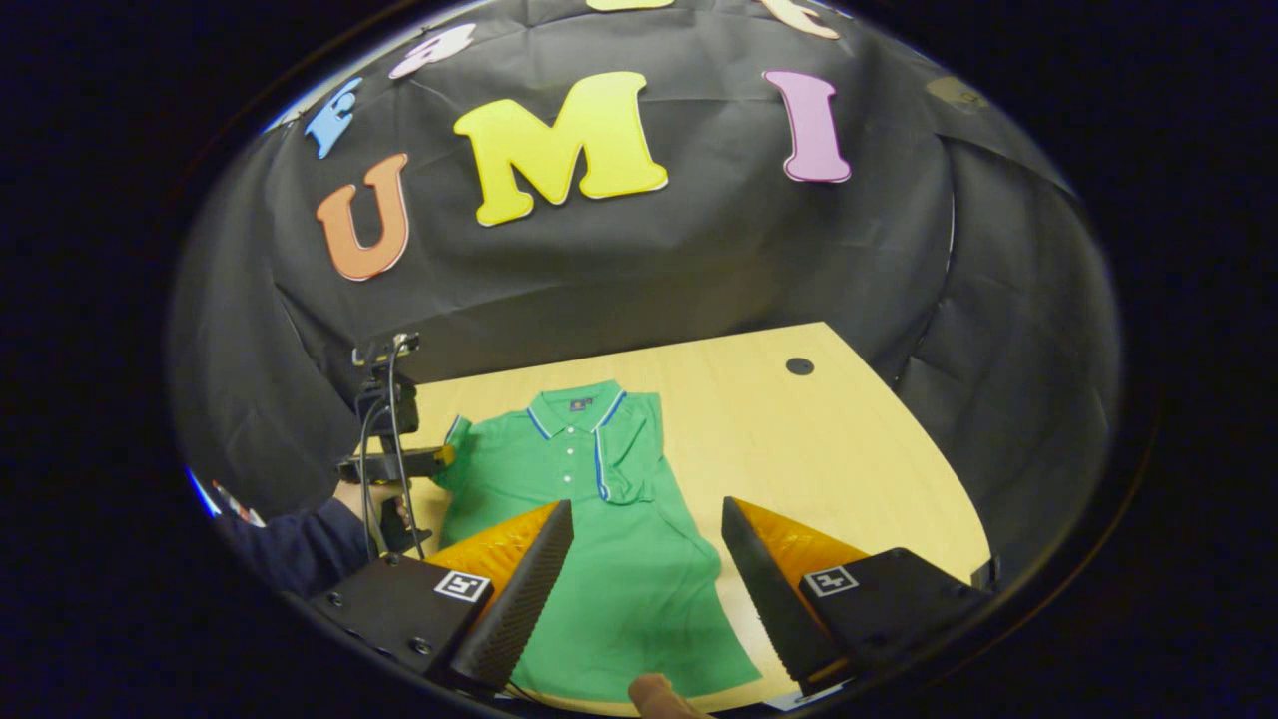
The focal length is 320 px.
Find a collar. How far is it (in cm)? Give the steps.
Location: (552, 412)
Edges: (532, 418), (620, 403)
Size in pixels = sqrt((620 - 532)^2 + (418 - 403)^2) = 89 px
Real size ≈ 16.0 cm
Depth = focal length * real size / size in pixels = 320 * 16.0 / 89 = 57.5 cm
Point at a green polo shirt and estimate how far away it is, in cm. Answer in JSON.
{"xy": [587, 430], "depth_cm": 50.1}
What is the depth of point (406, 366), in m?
0.659
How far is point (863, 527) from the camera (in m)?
0.271
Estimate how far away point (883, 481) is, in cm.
31.5
